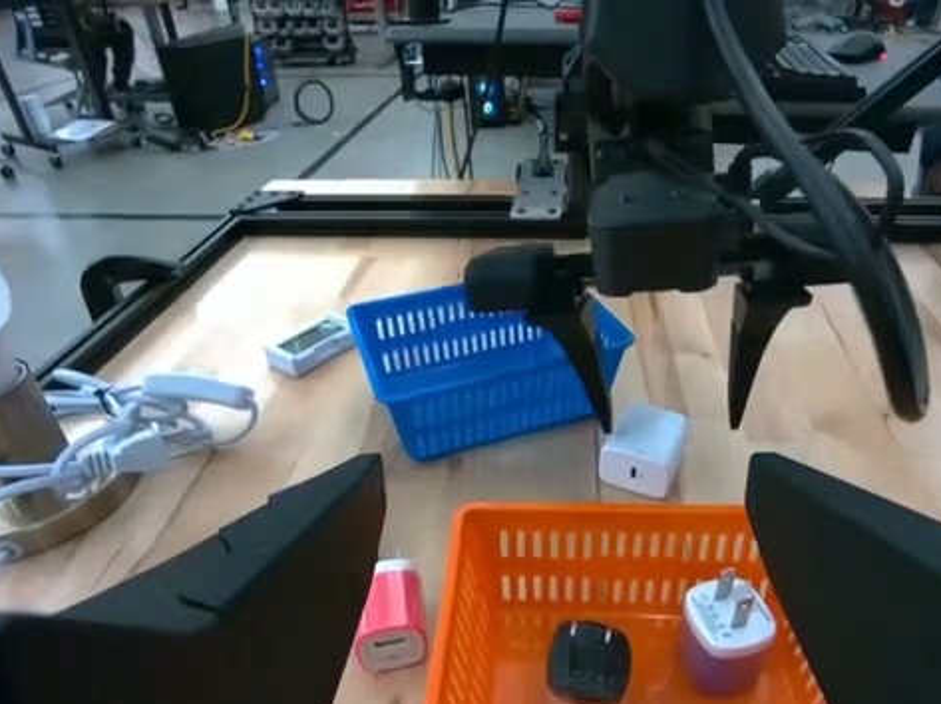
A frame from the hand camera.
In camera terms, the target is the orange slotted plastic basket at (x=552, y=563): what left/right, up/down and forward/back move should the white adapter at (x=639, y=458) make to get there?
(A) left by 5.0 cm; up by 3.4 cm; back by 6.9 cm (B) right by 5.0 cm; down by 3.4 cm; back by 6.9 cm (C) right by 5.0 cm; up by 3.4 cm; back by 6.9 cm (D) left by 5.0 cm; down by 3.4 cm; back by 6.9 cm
D
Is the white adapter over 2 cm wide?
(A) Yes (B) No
A
